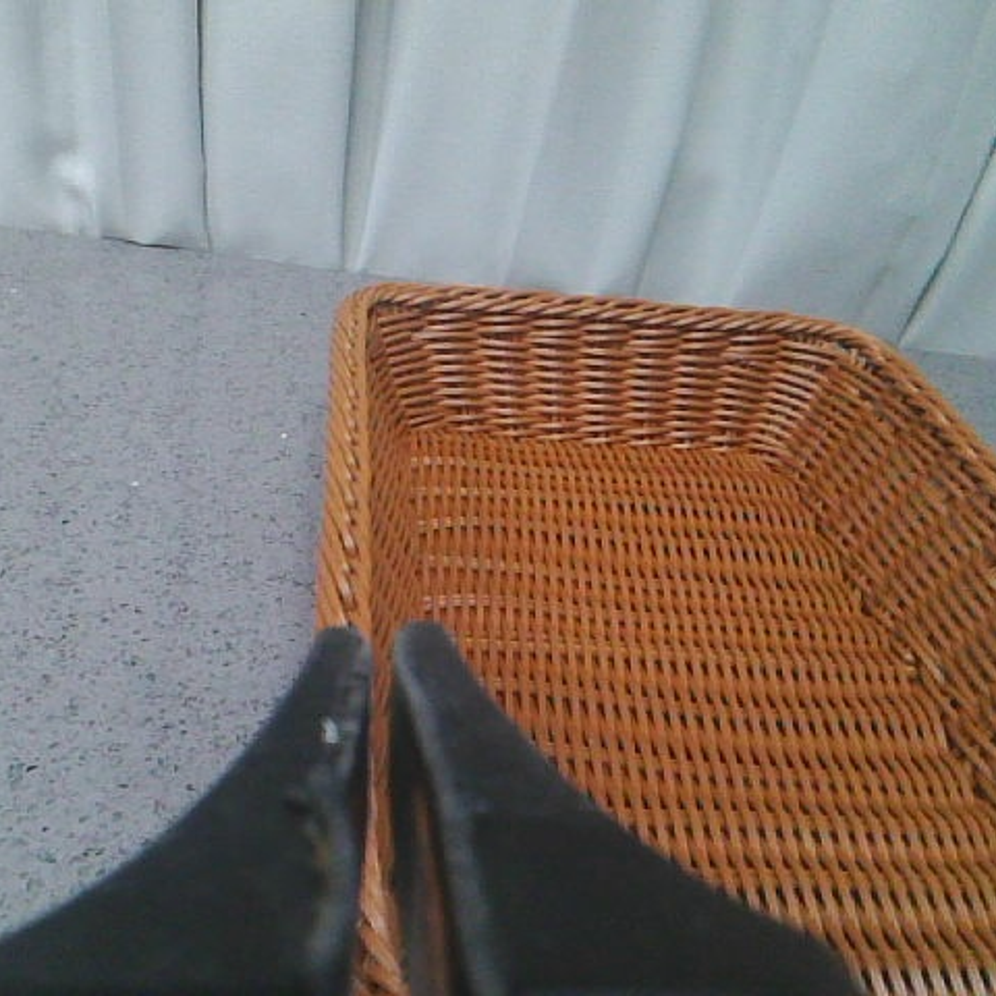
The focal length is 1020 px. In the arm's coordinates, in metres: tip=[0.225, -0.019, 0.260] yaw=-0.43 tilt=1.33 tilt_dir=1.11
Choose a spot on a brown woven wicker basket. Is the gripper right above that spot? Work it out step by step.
Brown woven wicker basket: at (716, 544)
Going straight down, the gripper lands: below the picture
Gap right in the picture ≈ 0.158 m
Gap up in the picture ≈ 0.236 m
Picture right, in the arm's axes = (cos(yaw), sin(yaw)) = (cos(-0.43), sin(-0.43)) = (0.909, -0.417)
Picture up, in the arm's axes = (-sin(yaw), cos(yaw)) = (0.417, 0.909)
Move = gap right * picture right + gap up * picture up = 0.158 * (0.909, -0.417) + 0.236 * (0.417, 0.909) = (0.242, 0.149) m
New position = tip + move = (0.225, -0.019) + (0.242, 0.149) = (0.467, 0.130) m
Distance to move = sqrt(0.242^2 + 0.149^2) = 0.284 m
Lined up (within 0.02 m)? 0.284 >= 0.02, so no
